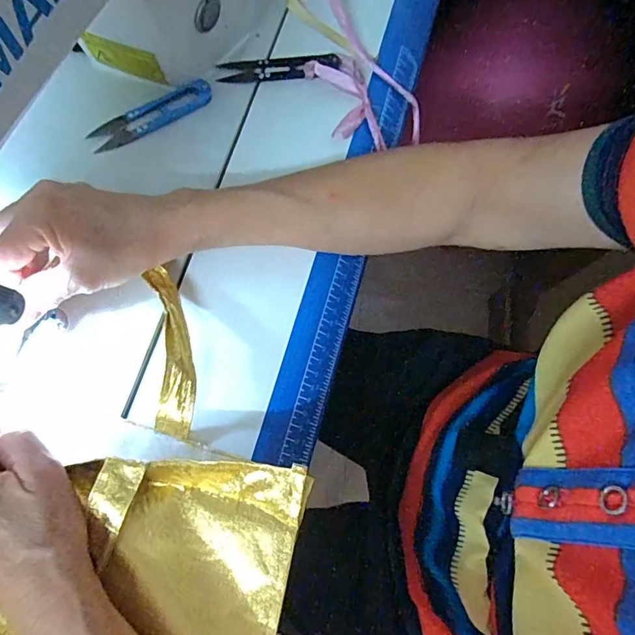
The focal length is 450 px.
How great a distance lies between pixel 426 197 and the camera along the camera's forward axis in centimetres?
31.2

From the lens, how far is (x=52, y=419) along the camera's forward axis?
28.5 centimetres

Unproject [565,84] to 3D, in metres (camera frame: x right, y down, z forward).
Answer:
(0.399, -0.376, 0.767)

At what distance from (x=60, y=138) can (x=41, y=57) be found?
6.98 inches

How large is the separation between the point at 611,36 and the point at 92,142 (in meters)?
0.725

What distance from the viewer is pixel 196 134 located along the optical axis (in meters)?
0.365

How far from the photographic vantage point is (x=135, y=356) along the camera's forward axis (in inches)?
12.17

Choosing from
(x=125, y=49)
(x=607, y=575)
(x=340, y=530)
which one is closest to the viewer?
(x=607, y=575)

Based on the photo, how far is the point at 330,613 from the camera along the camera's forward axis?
0.453 m

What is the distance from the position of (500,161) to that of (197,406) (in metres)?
0.258

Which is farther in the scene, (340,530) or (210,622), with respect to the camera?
(340,530)

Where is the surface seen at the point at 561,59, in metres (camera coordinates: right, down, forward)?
(0.376, -0.398, 0.735)

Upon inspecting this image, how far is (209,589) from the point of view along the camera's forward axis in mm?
256

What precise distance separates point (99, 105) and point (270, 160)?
5.54 inches

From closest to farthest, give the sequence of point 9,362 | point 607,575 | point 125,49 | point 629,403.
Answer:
point 607,575 → point 629,403 → point 9,362 → point 125,49

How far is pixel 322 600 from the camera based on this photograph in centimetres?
46.0

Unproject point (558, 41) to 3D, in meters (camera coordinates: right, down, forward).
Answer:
(0.359, -0.411, 0.711)

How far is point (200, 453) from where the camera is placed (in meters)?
0.287

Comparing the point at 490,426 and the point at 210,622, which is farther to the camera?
the point at 490,426

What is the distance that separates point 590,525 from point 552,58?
746mm

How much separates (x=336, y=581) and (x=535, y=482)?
285 mm

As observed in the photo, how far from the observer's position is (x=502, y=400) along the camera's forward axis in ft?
1.264

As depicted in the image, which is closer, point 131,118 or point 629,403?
point 629,403
